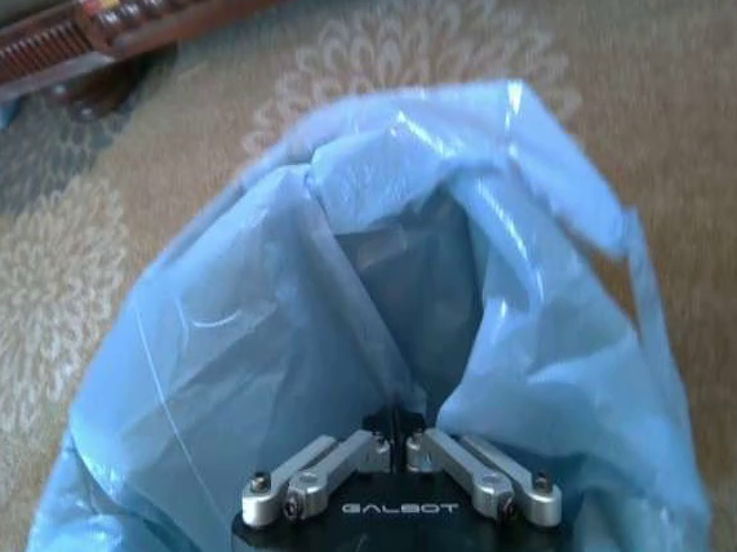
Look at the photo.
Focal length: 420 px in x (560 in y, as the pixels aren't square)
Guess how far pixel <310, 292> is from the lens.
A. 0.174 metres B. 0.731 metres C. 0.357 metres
A
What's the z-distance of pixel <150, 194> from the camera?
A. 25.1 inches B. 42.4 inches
A
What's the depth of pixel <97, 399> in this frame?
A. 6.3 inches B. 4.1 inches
A
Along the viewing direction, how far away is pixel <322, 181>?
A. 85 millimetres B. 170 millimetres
B
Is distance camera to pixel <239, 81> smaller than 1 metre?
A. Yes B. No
A
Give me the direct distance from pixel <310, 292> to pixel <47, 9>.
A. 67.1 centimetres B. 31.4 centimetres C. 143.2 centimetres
A
